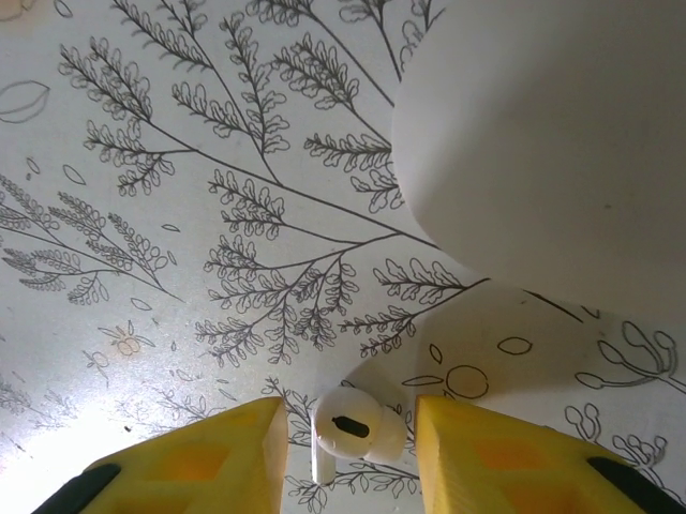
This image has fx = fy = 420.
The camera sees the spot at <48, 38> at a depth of 0.09 m.
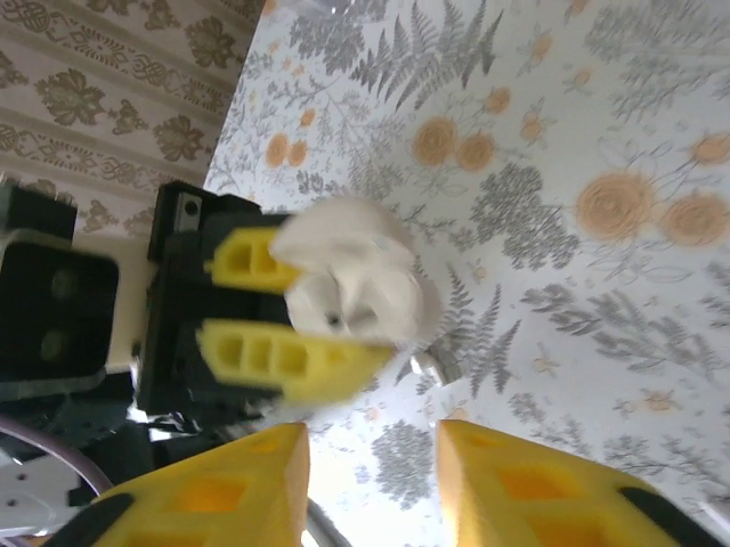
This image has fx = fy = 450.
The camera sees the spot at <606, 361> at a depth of 0.25 m.
